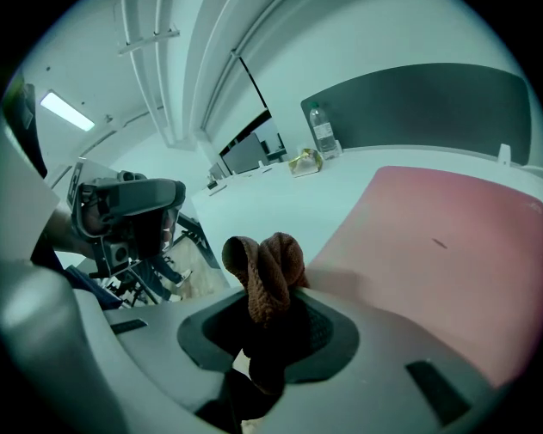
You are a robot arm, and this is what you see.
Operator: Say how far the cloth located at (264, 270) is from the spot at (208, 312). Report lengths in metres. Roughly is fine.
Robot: Straight line: 0.05 metres.
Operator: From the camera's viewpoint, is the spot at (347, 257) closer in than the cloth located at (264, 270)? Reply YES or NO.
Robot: NO
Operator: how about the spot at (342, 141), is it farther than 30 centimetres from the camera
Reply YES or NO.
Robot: YES
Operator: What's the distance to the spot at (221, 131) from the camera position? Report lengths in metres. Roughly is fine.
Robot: It's about 1.63 metres away.
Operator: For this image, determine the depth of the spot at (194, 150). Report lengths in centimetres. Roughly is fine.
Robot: Approximately 250 centimetres.
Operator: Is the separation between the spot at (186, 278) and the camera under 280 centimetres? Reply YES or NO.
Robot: YES
